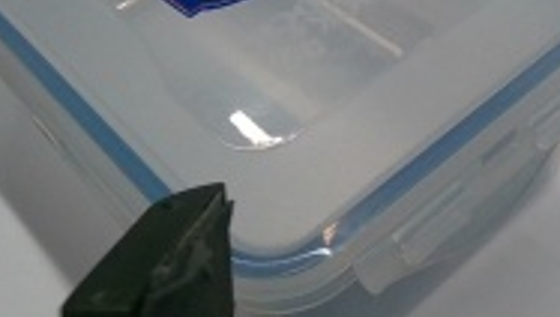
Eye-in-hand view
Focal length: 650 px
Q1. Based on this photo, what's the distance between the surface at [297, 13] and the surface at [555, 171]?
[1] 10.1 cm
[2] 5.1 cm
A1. 1

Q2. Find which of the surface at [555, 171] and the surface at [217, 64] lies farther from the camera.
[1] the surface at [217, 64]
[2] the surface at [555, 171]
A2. 2

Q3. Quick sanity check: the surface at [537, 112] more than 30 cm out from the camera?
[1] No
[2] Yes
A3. 1

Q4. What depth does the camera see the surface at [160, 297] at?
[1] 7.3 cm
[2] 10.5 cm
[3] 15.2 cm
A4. 1

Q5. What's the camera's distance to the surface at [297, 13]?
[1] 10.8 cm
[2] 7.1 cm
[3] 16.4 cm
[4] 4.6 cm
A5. 3

